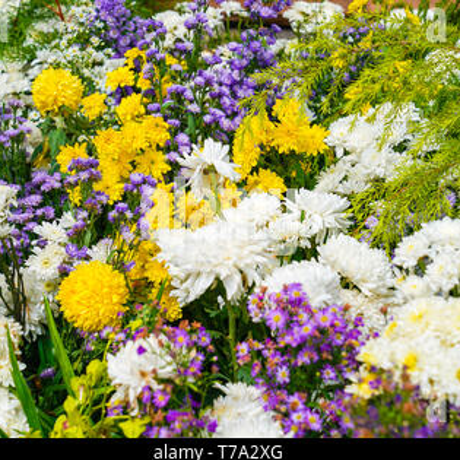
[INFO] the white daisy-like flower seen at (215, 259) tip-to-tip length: 110 mm.
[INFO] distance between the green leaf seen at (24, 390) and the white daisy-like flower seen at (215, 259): 228 mm.
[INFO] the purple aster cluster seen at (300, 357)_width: 109 mm.
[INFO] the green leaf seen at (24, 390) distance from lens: 835 mm.
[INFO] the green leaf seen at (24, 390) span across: 12 mm.
